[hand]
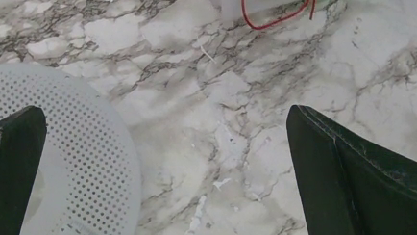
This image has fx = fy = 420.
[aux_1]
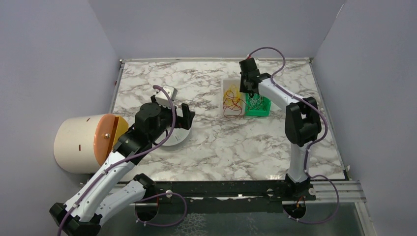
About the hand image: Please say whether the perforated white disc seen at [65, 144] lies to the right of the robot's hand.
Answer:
Nope.
